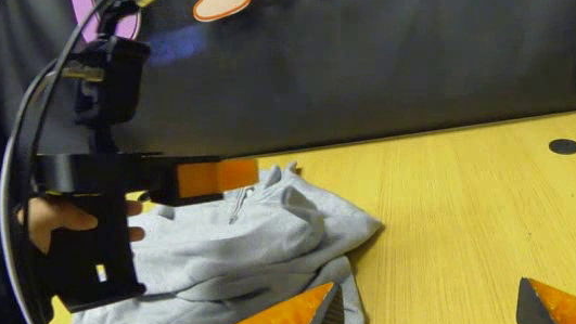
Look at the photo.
Query: Do you think the spot at column 291, row 89 or the spot at column 437, row 74 is closer to the camera?
Result: the spot at column 437, row 74
Query: how far away is the spot at column 575, row 31 from the spot at column 371, row 10
Result: ~39.5 cm
Query: Find which of the spot at column 371, row 10 and the spot at column 289, row 127 lies farther from the camera.
Result: the spot at column 289, row 127
Query: Need to know the nearer one: the spot at column 575, row 31 or the spot at column 218, row 133.
Result: the spot at column 575, row 31
Query: What is the depth value of the spot at column 566, row 238?
Result: ~28.7 cm
Query: I need the actual distance from the spot at column 437, row 74 to the spot at column 289, row 127, not the on-screen one.
Result: ~31.8 cm
Query: If I drew a straight line from the spot at column 218, row 133 to the spot at column 566, row 238, how long would it be?
Result: ~68.3 cm
